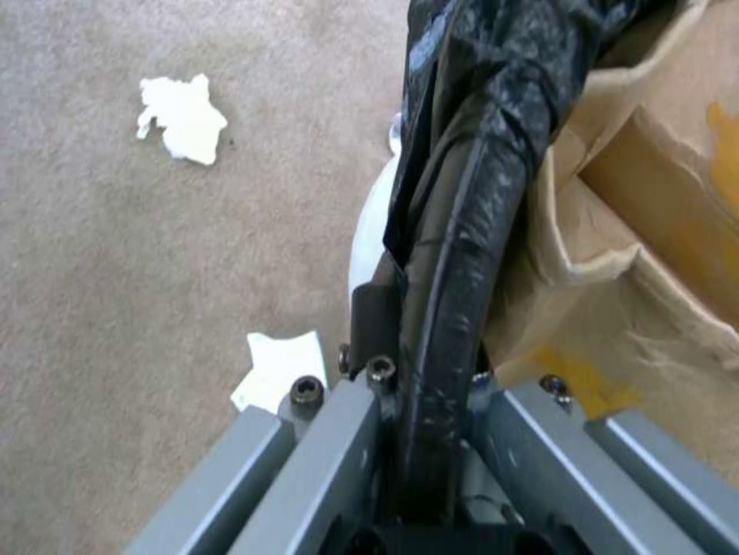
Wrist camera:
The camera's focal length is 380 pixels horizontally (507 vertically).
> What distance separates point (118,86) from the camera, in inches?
18.3
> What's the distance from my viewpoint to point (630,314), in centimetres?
13.0
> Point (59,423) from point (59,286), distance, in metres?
0.103
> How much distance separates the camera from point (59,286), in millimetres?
376
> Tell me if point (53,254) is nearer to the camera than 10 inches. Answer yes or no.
no
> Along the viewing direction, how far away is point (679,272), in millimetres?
118
